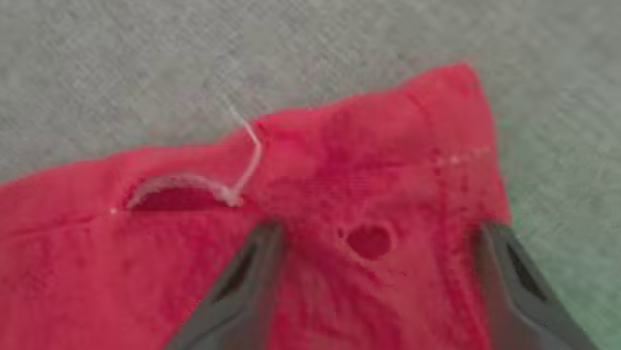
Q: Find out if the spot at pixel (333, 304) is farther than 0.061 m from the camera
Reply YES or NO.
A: YES
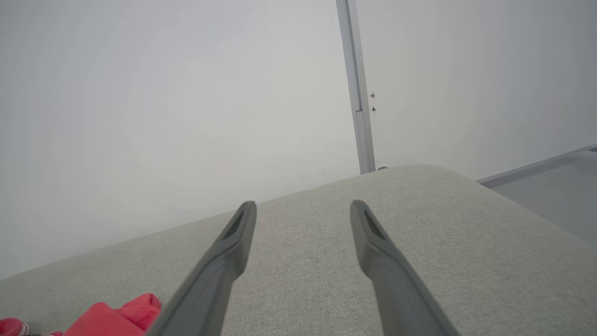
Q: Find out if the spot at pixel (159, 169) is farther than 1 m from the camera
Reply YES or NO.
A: NO
